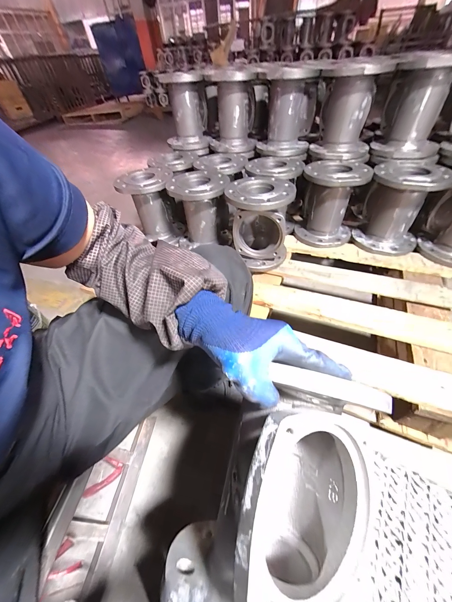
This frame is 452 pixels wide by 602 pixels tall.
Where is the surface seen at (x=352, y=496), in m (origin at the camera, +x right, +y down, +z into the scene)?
(0.128, 0.199, 0.233)

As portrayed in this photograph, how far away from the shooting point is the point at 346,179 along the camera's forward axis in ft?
2.072

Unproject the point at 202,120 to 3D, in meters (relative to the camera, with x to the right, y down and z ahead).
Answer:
(-0.096, -0.731, 0.926)

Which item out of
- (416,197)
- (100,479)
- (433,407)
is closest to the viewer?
(433,407)

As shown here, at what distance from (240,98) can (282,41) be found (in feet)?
6.487

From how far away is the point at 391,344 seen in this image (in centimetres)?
68.1

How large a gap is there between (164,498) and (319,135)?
4.094ft

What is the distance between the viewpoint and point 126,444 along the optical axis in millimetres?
573

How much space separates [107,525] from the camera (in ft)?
1.502

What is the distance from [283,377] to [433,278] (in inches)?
30.23

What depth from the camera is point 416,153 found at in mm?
678

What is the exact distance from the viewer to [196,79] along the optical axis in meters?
0.761

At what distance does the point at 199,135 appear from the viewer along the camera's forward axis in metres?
0.948

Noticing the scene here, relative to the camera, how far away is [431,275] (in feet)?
2.248

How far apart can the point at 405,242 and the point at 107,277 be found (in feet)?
2.880

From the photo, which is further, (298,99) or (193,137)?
(193,137)

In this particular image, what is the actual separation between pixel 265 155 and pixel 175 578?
101.9 centimetres

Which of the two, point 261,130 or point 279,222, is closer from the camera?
point 279,222

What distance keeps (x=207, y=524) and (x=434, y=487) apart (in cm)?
33.5

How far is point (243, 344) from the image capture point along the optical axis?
19.6cm

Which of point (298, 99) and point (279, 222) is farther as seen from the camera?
point (298, 99)

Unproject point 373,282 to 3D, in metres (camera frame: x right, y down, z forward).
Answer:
(0.419, -0.053, 0.649)

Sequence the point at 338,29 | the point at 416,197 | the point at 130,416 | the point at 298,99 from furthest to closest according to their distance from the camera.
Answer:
the point at 338,29
the point at 298,99
the point at 416,197
the point at 130,416
